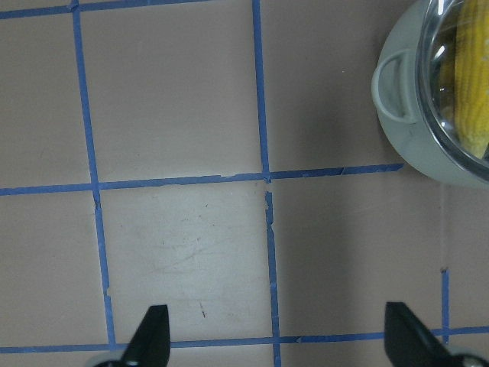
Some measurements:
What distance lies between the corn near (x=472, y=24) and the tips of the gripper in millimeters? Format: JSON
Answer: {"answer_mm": 386}
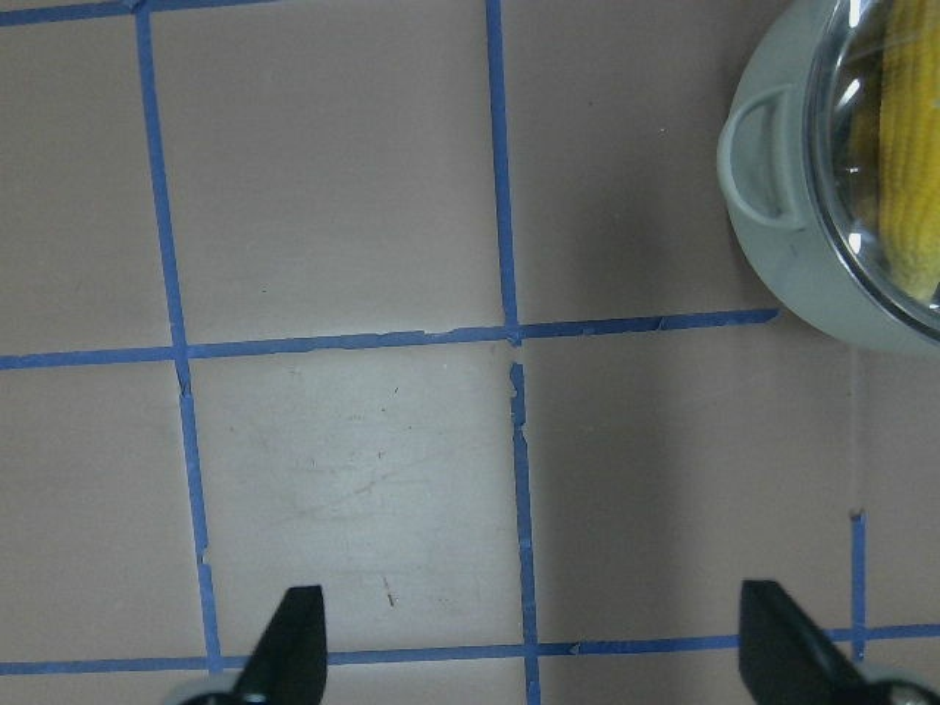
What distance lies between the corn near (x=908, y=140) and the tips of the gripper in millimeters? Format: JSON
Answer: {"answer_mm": 359}
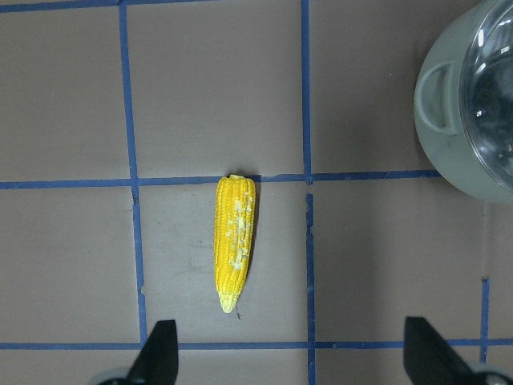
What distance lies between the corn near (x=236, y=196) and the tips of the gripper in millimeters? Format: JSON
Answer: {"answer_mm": 308}
